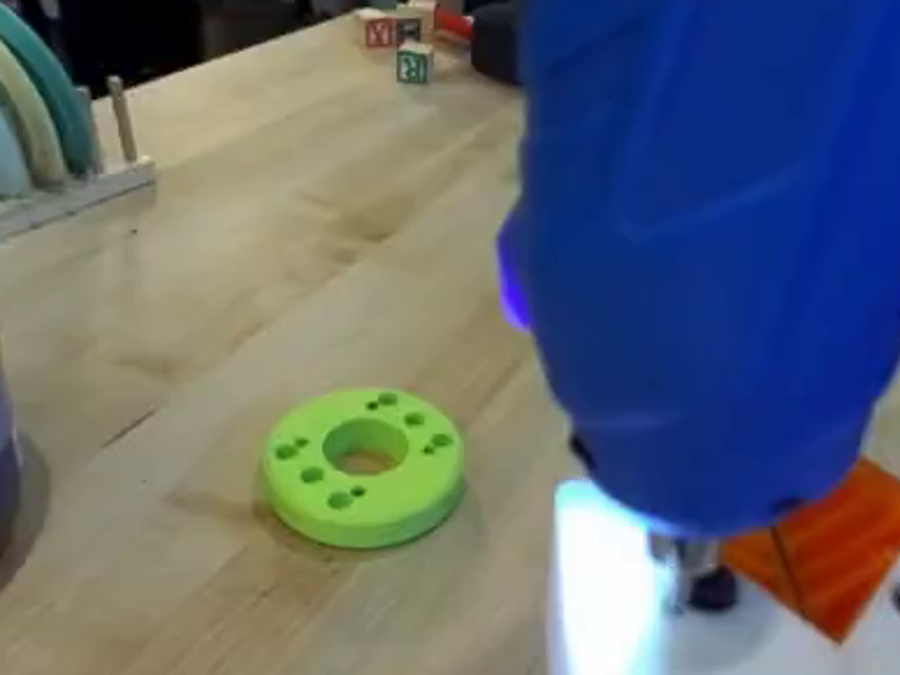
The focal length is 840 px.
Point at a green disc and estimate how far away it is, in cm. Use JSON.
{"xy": [365, 451], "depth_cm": 39.7}
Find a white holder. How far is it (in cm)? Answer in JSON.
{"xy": [3, 216], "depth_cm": 51.2}
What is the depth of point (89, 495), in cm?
36.2
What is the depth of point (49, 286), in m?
0.48
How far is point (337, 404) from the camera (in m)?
0.40
